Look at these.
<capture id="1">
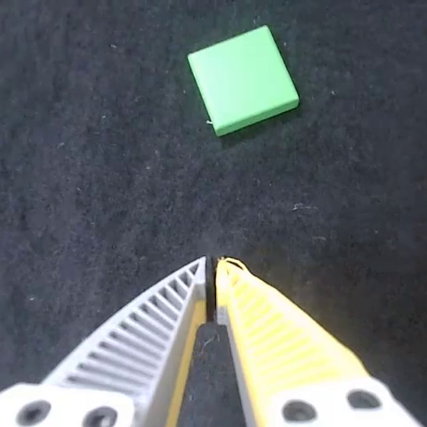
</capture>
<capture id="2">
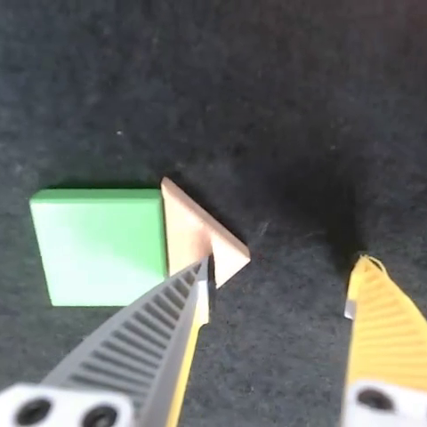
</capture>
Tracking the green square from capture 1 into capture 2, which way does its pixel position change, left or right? Left.
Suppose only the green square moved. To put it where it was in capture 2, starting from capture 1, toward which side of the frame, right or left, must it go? Left.
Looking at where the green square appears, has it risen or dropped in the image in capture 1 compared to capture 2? Risen.
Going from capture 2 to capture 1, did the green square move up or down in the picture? Up.
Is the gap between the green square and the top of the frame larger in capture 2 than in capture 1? Yes.
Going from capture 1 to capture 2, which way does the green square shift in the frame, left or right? Left.
